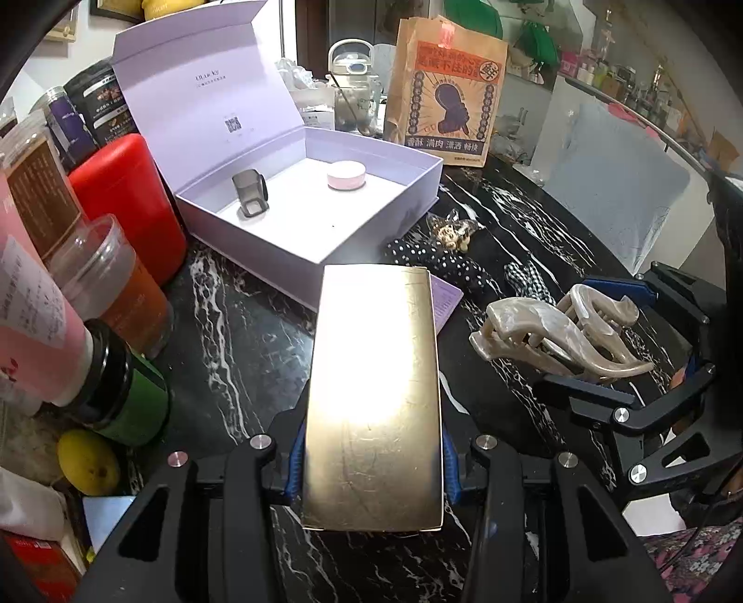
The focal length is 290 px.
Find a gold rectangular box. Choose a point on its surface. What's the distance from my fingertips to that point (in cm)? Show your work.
Where the fingertips would meet: pixel (369, 388), depth ≈ 13.1 cm
Gold rectangular box: pixel (372, 445), depth ≈ 8.2 cm
Ahead = object depth − fingertip depth = 8.2 − 13.1 = -4.9 cm
Right of the fingertips ≈ 0.1 cm
Down from the fingertips ≈ 0.6 cm
Distance = √(ahead² + right² + down²) = √((-4.9)² + 0.1² + 0.6²) = 4.9 cm
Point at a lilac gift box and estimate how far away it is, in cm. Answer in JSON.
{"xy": [212, 107], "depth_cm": 24.3}
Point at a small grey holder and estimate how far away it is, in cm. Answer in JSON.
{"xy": [249, 182], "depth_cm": 27.2}
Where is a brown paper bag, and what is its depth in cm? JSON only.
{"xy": [432, 80], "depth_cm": 28.2}
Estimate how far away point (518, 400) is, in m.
0.189
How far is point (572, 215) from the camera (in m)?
0.355
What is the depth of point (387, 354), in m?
0.097
